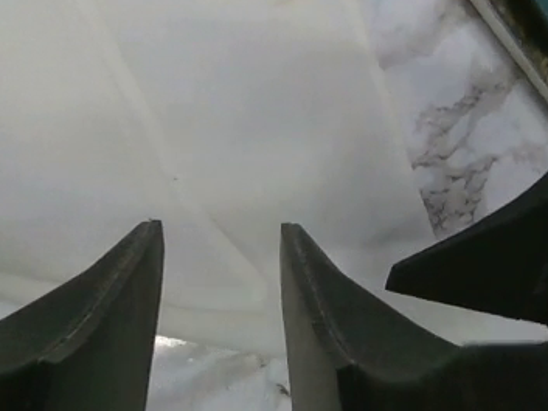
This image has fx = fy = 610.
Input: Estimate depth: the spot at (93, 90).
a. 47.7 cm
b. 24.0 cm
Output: b.
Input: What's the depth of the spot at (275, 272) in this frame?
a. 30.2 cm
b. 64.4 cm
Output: a.
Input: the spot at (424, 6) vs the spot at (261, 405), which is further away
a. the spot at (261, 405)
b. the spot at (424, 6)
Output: b.
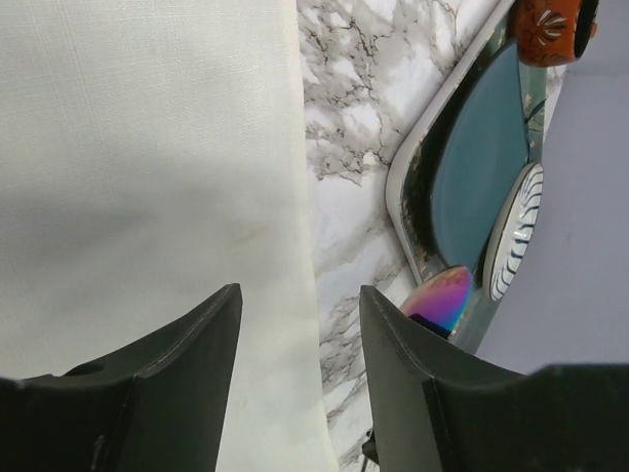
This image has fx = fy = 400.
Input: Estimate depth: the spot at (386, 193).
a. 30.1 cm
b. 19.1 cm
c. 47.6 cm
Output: a.
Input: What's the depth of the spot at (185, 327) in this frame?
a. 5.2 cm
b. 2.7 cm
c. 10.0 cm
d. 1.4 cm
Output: c.
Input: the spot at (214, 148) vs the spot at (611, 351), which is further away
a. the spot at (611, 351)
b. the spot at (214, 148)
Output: a.
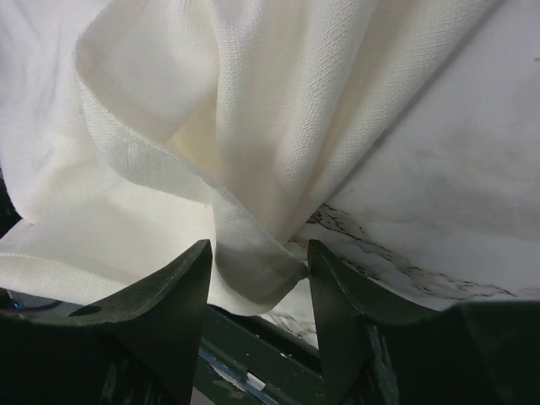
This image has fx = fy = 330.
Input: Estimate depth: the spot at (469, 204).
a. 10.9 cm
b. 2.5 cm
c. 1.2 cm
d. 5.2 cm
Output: a.
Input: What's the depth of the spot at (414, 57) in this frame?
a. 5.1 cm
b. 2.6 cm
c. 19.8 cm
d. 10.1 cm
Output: d.
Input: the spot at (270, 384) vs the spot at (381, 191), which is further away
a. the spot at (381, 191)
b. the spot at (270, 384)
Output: b.
